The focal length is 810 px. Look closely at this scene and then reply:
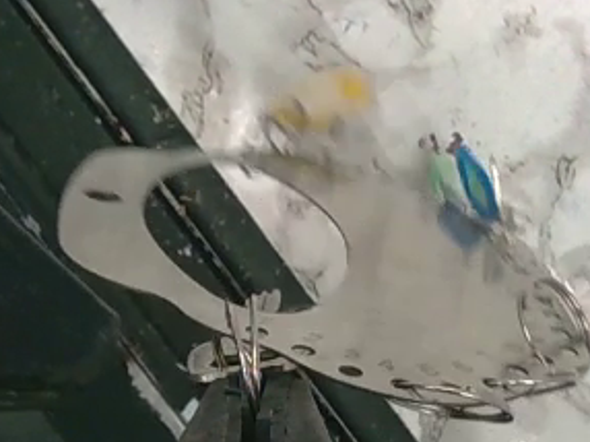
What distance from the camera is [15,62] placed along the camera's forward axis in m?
0.393

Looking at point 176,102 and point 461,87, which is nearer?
point 461,87

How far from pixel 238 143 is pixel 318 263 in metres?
0.065

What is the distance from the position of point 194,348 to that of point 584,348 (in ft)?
0.594

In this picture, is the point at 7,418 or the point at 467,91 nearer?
the point at 467,91

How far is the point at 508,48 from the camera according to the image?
33.9cm

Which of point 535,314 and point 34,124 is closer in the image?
point 535,314

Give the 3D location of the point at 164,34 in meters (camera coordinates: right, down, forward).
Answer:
(-0.059, -0.084, 0.373)

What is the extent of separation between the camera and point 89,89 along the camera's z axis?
38.8 cm

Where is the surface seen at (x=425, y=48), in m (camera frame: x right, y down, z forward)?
(0.055, -0.072, 0.346)

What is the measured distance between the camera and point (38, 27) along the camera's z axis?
0.390 m

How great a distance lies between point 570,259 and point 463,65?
3.70 inches

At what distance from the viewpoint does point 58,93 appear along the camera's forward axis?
391 millimetres

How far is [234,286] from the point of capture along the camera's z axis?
38.4cm

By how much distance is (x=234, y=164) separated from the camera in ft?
1.222

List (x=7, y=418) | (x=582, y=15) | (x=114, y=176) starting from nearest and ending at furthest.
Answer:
(x=582, y=15) → (x=114, y=176) → (x=7, y=418)

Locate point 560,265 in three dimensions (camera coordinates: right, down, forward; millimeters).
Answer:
(114, 19, 346)

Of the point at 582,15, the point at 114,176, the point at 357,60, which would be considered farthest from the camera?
the point at 114,176

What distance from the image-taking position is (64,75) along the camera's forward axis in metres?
0.390

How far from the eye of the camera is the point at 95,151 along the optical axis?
0.390 metres

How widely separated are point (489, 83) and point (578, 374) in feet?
0.432

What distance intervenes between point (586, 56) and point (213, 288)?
19.3 cm
